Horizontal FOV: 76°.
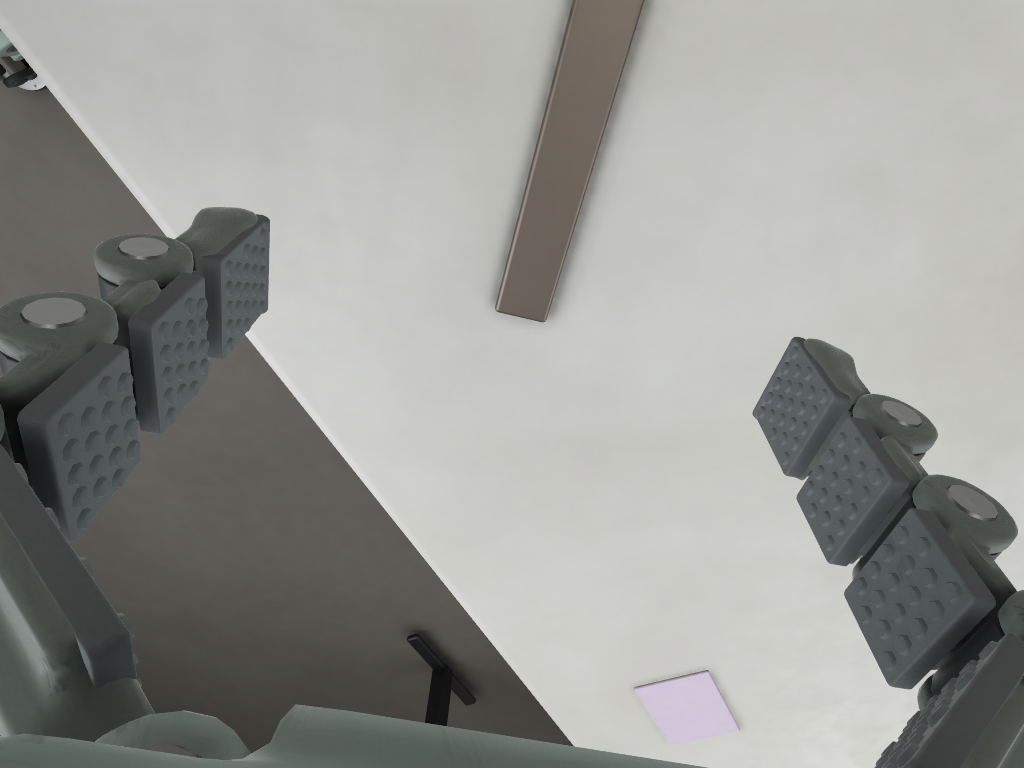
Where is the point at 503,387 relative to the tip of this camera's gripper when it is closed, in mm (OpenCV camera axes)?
(-10, 17, 334)

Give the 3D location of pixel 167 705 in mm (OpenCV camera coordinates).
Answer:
(-1119, 1045, 2138)

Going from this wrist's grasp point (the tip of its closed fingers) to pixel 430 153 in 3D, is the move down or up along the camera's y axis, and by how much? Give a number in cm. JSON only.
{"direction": "up", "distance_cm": 12.3}

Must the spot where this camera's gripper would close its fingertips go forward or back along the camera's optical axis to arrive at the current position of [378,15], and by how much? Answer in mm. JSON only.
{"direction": "forward", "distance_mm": 203}

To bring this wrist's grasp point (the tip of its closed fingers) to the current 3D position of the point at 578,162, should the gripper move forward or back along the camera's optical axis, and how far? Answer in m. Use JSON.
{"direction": "forward", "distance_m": 0.234}

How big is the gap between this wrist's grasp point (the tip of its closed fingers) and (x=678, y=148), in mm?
282

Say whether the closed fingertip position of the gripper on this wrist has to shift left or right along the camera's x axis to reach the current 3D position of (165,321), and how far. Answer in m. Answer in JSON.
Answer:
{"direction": "left", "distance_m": 0.058}

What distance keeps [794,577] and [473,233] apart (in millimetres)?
419

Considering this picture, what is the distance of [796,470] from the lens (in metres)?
0.14

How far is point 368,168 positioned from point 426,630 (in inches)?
67.01

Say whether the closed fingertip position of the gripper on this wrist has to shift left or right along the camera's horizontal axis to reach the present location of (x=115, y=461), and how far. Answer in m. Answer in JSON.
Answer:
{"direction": "left", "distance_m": 0.061}

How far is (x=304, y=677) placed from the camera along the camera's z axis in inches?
79.67

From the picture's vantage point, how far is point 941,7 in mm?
341

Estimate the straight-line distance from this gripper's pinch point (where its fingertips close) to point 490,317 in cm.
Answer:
30.4

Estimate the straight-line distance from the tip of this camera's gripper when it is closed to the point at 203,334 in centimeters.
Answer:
6.7

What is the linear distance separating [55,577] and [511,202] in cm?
37.0

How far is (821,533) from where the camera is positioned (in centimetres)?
12.4

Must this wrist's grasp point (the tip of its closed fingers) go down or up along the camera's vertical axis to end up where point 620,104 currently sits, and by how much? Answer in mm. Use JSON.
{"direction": "up", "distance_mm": 144}

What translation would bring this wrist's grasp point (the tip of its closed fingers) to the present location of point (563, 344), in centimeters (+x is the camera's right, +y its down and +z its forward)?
(3.2, -1.3, 31.2)

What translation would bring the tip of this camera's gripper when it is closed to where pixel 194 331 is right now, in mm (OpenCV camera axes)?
(-58, 5, -38)
